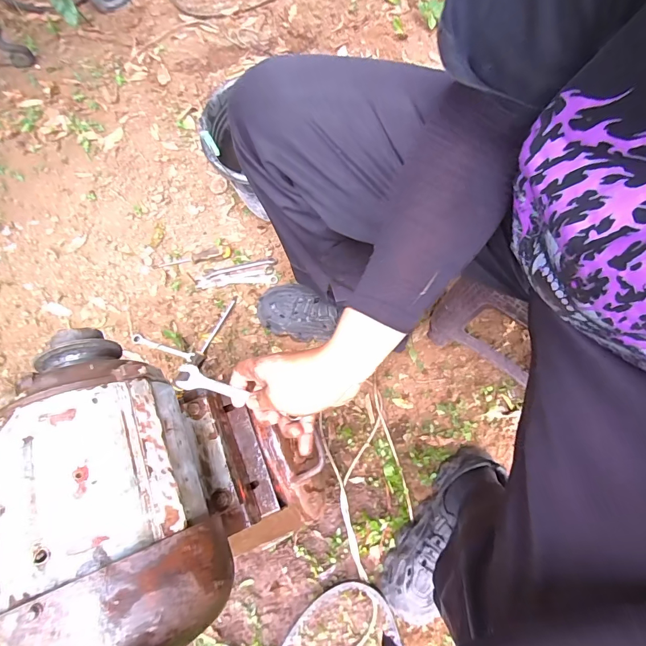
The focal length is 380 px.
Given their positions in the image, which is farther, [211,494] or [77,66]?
[77,66]

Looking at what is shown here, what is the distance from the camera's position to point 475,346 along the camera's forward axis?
27.76 inches

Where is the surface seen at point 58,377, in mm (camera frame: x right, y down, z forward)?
(-210, 43, 298)

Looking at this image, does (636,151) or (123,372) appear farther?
(123,372)

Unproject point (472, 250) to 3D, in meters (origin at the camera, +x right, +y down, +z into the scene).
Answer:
(0.135, -0.065, 0.339)

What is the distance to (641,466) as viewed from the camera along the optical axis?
0.264 metres

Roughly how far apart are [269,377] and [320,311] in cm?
38.3

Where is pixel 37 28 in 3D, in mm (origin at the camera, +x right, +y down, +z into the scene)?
(-840, -867, 1107)

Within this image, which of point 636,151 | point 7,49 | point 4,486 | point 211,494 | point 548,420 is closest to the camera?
point 636,151

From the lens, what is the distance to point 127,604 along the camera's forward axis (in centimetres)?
23.8

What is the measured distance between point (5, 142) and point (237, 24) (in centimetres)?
71.1

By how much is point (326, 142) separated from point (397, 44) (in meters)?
0.861

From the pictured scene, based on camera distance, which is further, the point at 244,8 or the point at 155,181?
the point at 244,8

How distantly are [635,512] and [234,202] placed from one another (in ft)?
2.955

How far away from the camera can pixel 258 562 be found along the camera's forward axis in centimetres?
67.3

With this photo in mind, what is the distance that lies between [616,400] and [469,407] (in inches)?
17.78

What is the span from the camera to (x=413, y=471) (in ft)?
2.337

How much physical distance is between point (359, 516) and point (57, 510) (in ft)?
1.791

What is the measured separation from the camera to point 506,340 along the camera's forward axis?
78.0 centimetres

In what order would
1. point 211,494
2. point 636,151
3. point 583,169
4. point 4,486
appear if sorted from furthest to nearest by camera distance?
point 211,494
point 4,486
point 583,169
point 636,151

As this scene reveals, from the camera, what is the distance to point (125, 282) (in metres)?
0.868

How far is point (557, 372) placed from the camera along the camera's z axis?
35.5cm

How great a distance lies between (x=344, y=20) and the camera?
1.058 metres
